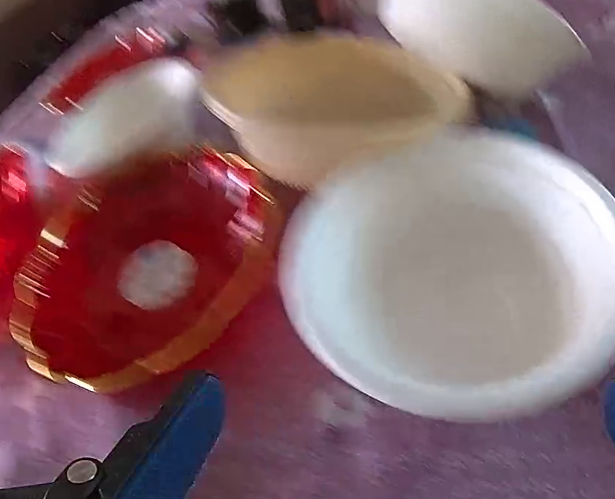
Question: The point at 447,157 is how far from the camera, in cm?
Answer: About 20.4 centimeters

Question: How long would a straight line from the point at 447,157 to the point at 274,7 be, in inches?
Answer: About 15.2 inches

